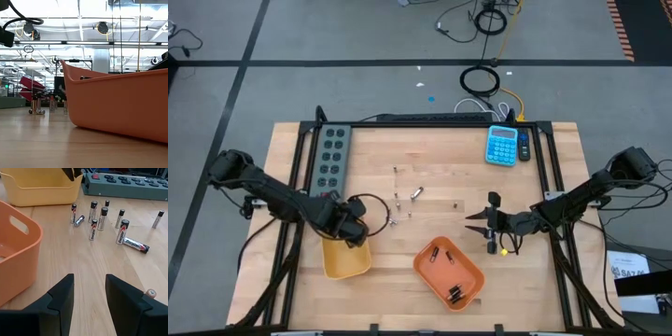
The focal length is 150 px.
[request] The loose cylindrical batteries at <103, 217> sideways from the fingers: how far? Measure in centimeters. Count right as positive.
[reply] 4.6
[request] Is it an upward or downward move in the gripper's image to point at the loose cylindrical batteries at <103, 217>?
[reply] up
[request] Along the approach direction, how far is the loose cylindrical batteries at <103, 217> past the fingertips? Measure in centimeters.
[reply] 22.8
